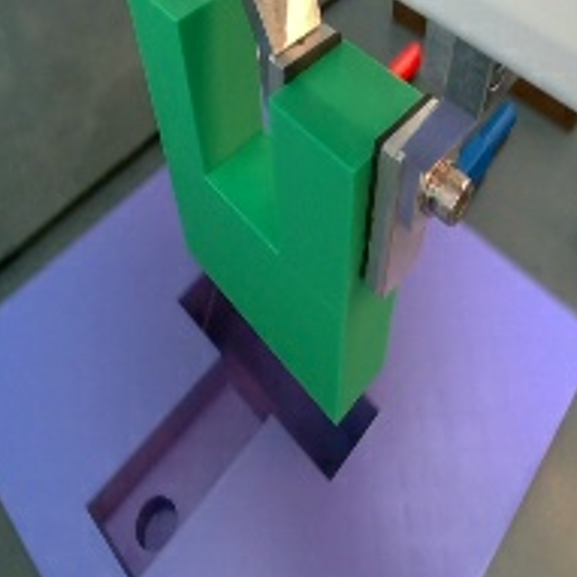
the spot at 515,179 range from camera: 0.346 metres.
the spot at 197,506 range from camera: 0.193 metres.
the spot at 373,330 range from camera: 0.165 metres.
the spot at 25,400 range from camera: 0.218 metres.
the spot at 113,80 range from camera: 0.354 metres.
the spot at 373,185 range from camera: 0.120 metres.
